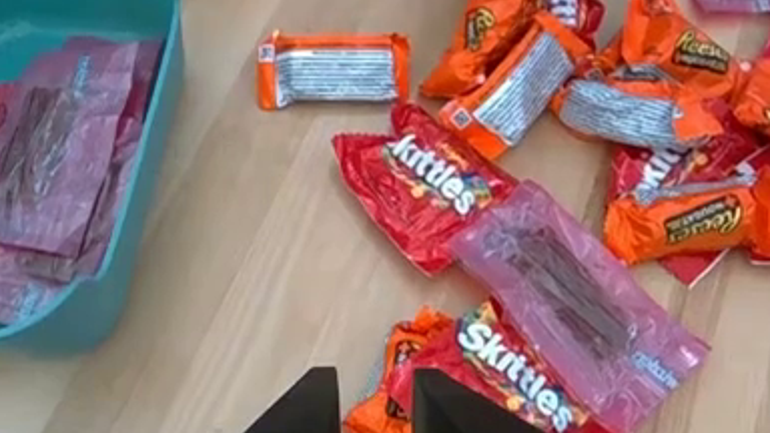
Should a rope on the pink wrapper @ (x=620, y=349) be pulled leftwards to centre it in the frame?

Yes.

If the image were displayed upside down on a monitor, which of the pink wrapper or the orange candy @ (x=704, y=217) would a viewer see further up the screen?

The pink wrapper.

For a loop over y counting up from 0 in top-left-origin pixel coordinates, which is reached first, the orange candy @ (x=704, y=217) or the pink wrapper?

The orange candy.

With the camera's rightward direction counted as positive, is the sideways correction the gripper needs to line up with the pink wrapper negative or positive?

Positive.

